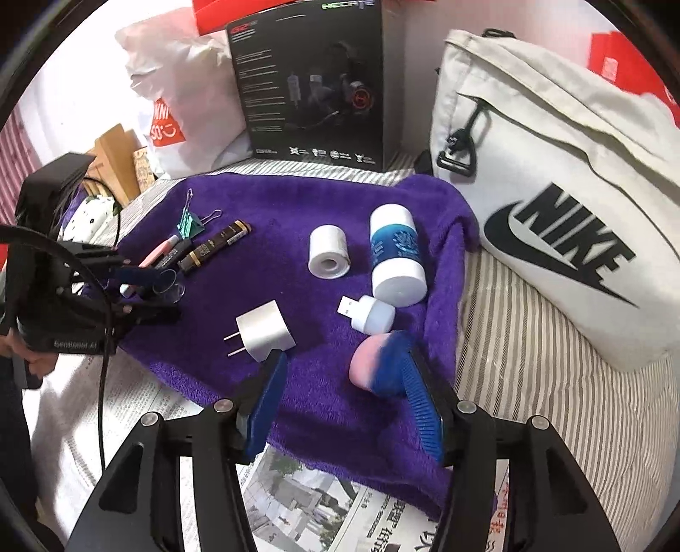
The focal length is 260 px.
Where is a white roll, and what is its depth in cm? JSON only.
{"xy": [328, 252], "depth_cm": 18.0}
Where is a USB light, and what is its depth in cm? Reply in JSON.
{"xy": [370, 313], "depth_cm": 15.4}
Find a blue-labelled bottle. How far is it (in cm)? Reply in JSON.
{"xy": [397, 255], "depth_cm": 16.3}
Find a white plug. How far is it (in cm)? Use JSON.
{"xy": [265, 324], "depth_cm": 15.0}
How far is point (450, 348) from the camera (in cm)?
12.7
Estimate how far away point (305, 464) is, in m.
0.125
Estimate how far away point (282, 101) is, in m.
0.266
